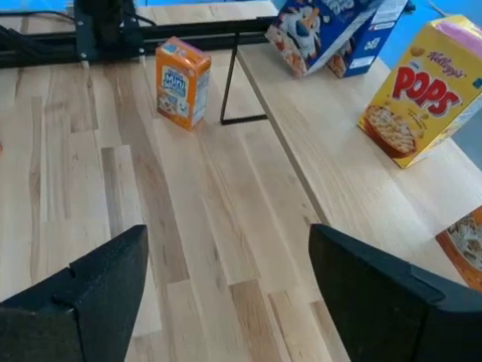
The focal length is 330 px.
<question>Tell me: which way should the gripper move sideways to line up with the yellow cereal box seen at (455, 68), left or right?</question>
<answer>right</answer>
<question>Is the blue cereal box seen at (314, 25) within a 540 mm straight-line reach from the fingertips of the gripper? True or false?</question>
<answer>true</answer>
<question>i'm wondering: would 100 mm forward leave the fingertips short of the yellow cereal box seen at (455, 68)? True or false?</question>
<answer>true</answer>
